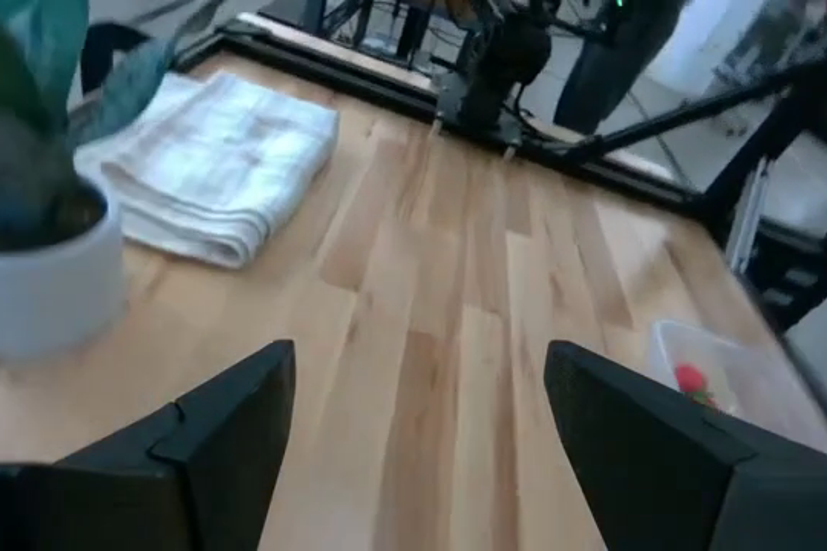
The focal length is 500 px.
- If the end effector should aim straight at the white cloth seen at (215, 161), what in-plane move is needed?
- 16.2cm to the left, 0.5cm up.
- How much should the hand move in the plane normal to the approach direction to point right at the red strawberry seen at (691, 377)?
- 23.9cm to the right, 15.7cm down.
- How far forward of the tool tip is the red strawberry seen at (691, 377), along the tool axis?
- Approximately 25.6cm.
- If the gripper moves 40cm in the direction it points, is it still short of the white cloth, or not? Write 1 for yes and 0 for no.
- 0
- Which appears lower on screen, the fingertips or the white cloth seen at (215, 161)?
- The fingertips.
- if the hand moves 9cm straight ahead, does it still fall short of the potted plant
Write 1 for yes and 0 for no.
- 1
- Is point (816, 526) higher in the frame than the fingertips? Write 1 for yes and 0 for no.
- 0.
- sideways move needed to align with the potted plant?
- 20.3cm to the left.
